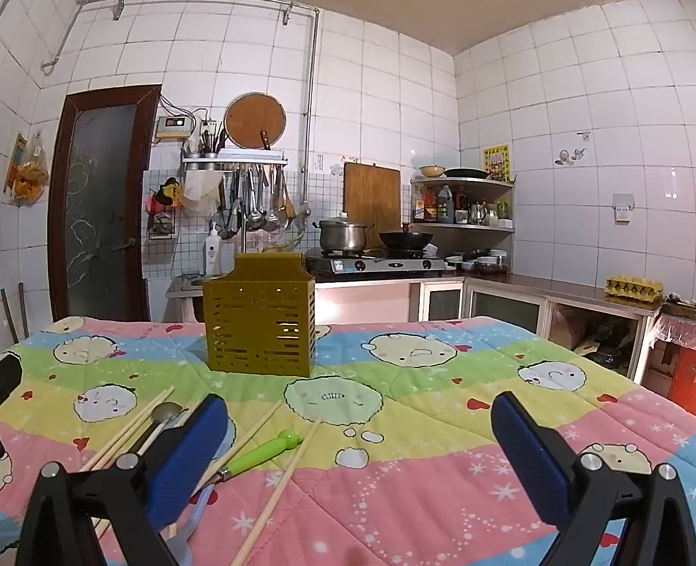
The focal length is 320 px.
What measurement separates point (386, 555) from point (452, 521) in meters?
0.053

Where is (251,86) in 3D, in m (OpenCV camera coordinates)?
(-0.593, -1.206, 1.631)

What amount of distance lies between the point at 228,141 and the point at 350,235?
0.902 metres

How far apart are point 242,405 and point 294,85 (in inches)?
79.22

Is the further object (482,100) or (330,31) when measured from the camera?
(482,100)

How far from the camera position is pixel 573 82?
4.617ft

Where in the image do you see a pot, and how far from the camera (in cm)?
(341,235), 159.7 cm

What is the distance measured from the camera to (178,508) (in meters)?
0.060

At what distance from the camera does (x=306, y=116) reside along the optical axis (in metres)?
1.805

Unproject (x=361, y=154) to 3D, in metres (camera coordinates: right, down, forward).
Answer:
(0.084, -0.864, 2.026)

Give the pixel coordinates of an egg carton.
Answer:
[634,287]

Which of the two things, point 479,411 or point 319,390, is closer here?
point 479,411

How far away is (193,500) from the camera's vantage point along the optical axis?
0.176 metres

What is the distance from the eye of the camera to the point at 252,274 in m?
0.485

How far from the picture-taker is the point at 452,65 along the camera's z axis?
7.632 ft

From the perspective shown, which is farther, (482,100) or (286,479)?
(482,100)

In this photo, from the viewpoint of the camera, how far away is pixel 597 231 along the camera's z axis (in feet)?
4.835

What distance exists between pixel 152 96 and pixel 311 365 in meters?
1.869

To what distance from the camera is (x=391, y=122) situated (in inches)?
83.06

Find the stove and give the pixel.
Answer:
(377,263)
